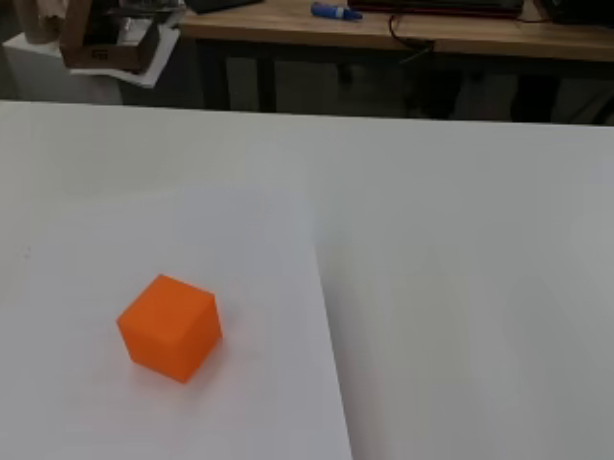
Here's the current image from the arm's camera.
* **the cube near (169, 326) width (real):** 56 mm.
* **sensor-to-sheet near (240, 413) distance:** 333 mm.
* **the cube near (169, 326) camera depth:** 329 mm.
